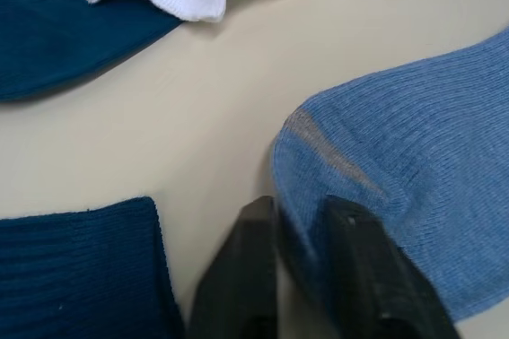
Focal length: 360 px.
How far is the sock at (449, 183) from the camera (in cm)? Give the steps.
Actual size ≈ 8.0 cm
Edges: (400, 67), (499, 300)
Apparent size = sqrt((499 - 400)^2 + (300 - 67)^2) = 253 px
Depth = focal length * actual size / apparent size = 360 * 8.0 / 253 = 11.4 cm
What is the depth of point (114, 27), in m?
0.133
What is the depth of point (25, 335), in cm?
7.5
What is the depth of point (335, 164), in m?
0.104
